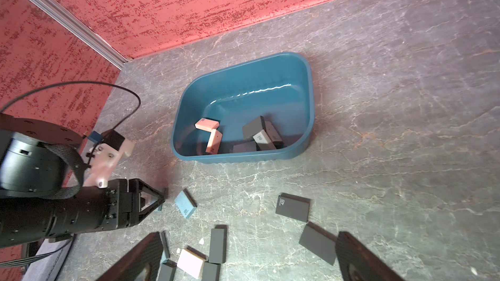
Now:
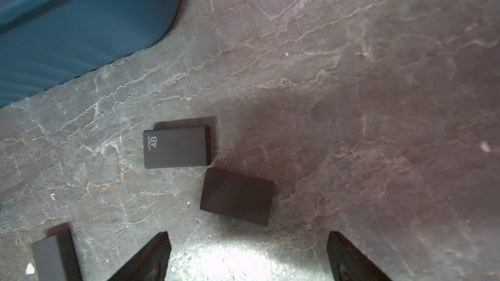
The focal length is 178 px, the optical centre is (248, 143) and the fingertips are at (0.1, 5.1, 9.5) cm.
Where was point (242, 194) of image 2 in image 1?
[322, 243]
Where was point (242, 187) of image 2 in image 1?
[323, 240]
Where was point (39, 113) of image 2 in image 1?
[228, 169]
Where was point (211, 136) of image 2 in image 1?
[309, 208]
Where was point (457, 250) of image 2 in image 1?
out of view
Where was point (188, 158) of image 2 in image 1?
[298, 216]
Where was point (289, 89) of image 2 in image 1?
[355, 199]
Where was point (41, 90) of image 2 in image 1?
[233, 161]
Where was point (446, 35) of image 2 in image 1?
[450, 200]
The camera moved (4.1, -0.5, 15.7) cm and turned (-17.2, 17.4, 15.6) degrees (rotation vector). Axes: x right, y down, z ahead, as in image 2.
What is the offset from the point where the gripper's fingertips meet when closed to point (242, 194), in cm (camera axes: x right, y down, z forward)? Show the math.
In image 1: (322, 243)
Lens distortion: small, but non-square pixels can throw off triangulation
Depth by eye ~ 11.0 cm
Right of the camera ~ -0.3 cm
Down from the camera ~ 3.0 cm
Offset = (right, down, depth) - fingertips = (-0.3, 3.0, 11.0) - (0.1, 5.1, 9.5) = (-0.4, -2.1, 1.5) cm
Between the fingers? no
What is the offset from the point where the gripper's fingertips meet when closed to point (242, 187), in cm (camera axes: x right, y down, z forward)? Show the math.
In image 1: (323, 240)
Lens distortion: small, but non-square pixels can throw off triangulation
Depth by eye ~ 11.0 cm
Right of the camera = (x - centre x) * depth / focal length = (242 - 248) * 11.0 / 178 = -0.4 cm
Down from the camera = (y - centre y) * depth / focal length = (187 - 143) * 11.0 / 178 = 2.7 cm
Offset = (right, down, depth) - fingertips = (-0.4, 2.7, 11.0) - (0.1, 5.1, 9.5) = (-0.5, -2.4, 1.5) cm
Between the fingers? no
